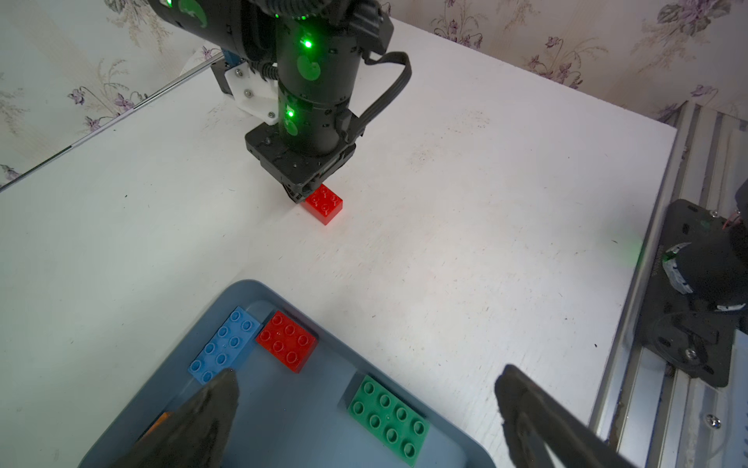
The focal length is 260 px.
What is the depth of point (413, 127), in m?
0.406
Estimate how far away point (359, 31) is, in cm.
14.4
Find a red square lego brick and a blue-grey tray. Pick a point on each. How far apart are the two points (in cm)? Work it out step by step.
Red square lego brick: pixel (323, 204), depth ≈ 31.7 cm
Blue-grey tray: pixel (283, 425), depth ≈ 23.7 cm
Difference across the image ≈ 19.5 cm
Depth difference = 31.7 - 23.7 = 8.0 cm
Straight-line distance = √(difference across the image² + depth difference²) = √(19.5² + 8.0²) = 21.1 cm
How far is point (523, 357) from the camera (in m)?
0.258
